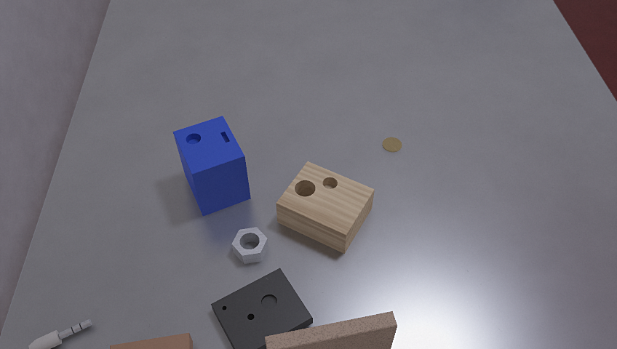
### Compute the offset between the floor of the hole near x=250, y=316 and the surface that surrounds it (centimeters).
1 cm

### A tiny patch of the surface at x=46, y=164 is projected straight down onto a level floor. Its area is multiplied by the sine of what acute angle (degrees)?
0°

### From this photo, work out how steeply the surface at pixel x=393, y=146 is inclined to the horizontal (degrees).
0°

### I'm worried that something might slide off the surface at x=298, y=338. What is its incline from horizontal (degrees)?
0°

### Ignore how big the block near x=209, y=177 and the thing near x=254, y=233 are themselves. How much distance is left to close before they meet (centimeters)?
5 cm

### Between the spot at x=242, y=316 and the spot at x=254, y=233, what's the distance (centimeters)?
9 cm

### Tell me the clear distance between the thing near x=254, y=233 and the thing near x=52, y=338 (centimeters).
15 cm

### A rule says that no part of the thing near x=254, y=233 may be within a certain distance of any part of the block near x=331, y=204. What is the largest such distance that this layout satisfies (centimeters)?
3 cm

